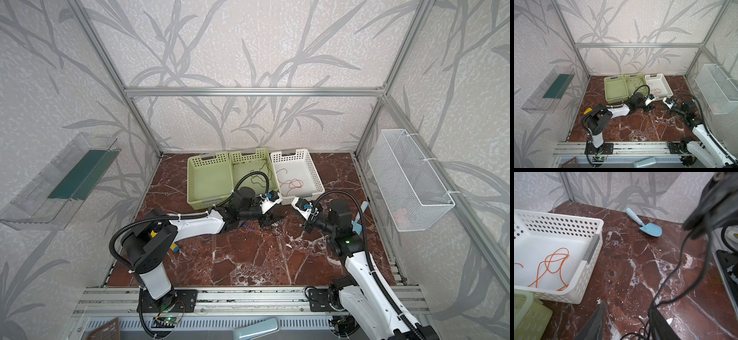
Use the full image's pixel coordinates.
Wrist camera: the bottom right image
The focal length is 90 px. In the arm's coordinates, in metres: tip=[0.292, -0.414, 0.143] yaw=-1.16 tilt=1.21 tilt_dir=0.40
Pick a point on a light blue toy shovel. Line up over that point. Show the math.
Light blue toy shovel: pixel (650, 230)
Going straight down, the gripper lands at: (624, 329)
Gap right in the image ≈ 0.099 m
Gap up in the image ≈ 0.304 m
Image right, in the arm's axes = (cos(yaw), sin(yaw)) = (cos(-1.16), sin(-1.16)) = (0.399, -0.917)
Image up, in the arm's axes = (-sin(yaw), cos(yaw)) = (0.917, 0.399)
Move = gap right × image right + gap up × image up = 0.099 × (0.399, -0.917) + 0.304 × (0.917, 0.399) = (0.318, 0.031) m
Target = tip + move = (0.292, -0.414) + (0.318, 0.031) = (0.610, -0.383) m
Distance to move = √(0.318² + 0.031²) = 0.320 m
Lined up before moving (within 0.02 m)? 0.320 ≥ 0.02, so no
